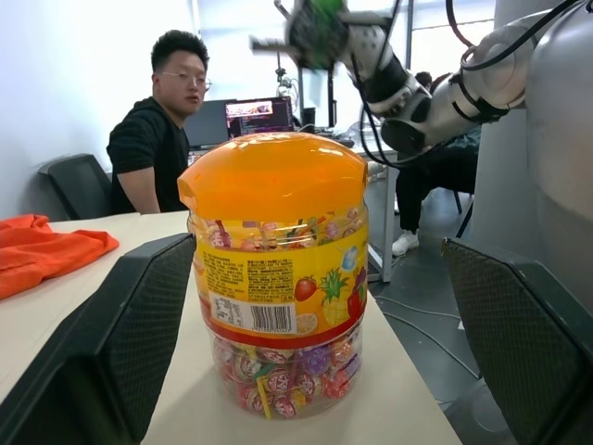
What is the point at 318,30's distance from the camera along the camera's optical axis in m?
0.384

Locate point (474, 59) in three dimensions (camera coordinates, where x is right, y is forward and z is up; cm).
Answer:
(18.2, 37.2, 16.7)

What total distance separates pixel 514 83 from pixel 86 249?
2.175 feet

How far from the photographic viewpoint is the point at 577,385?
5.8 cm

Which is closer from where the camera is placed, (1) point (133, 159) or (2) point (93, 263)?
(2) point (93, 263)

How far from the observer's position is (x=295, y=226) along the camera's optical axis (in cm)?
21.7

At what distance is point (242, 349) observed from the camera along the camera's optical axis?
0.801ft

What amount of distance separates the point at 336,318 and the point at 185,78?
3.587 feet

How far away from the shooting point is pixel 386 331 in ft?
1.235

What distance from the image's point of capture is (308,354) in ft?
0.808

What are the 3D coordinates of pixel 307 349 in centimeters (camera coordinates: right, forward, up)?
(0.7, 24.3, -8.4)

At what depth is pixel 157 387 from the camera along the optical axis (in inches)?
2.90

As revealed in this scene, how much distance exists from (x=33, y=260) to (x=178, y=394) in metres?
0.446

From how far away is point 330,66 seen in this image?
0.413m

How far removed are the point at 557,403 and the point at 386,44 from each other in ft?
1.374

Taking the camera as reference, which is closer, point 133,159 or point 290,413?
point 290,413

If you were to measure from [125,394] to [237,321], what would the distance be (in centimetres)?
17.6

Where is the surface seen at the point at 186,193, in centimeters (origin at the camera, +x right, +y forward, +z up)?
(-7.0, 23.3, 1.9)

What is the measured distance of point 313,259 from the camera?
0.730ft

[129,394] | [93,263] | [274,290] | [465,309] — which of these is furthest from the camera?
[93,263]

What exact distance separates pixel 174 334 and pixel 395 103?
434mm

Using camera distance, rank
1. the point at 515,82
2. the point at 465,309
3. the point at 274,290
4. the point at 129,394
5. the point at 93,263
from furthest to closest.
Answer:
the point at 93,263 > the point at 515,82 > the point at 274,290 > the point at 465,309 > the point at 129,394

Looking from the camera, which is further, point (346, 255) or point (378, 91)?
point (378, 91)
